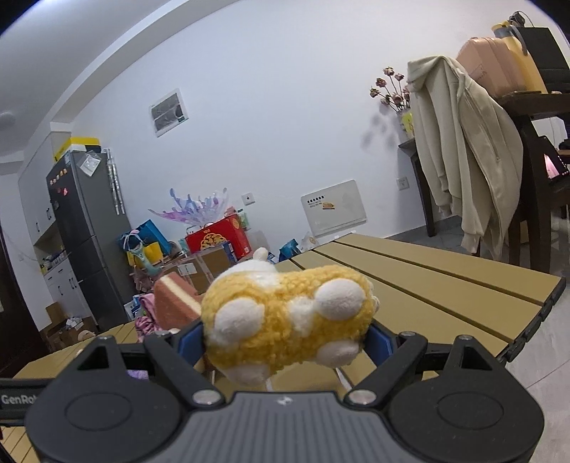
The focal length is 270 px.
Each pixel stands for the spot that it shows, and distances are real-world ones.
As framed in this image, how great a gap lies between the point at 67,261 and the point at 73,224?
0.806 meters

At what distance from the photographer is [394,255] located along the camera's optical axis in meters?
0.394

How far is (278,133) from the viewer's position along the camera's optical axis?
6.088 feet

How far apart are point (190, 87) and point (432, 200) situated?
2185 millimetres

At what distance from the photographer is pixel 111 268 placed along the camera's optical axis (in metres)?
1.884

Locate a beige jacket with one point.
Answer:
(463, 150)

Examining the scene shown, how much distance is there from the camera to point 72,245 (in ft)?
5.988

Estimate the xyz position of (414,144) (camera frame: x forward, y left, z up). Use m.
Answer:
(1.509, -0.848, 0.754)

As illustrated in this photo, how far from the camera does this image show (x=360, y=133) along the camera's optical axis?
5.765 ft

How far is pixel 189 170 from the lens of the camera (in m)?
2.042

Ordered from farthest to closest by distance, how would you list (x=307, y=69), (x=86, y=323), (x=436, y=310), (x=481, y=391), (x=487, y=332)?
(x=86, y=323)
(x=307, y=69)
(x=436, y=310)
(x=487, y=332)
(x=481, y=391)

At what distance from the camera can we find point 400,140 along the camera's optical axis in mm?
1712

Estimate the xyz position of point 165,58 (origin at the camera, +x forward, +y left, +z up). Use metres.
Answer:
(1.757, 1.140, 1.858)

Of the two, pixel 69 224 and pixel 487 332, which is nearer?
pixel 487 332

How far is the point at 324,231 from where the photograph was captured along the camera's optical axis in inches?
78.26

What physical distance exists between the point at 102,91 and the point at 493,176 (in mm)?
3300

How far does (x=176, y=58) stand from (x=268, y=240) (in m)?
1.915

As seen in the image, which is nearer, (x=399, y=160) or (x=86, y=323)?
(x=399, y=160)
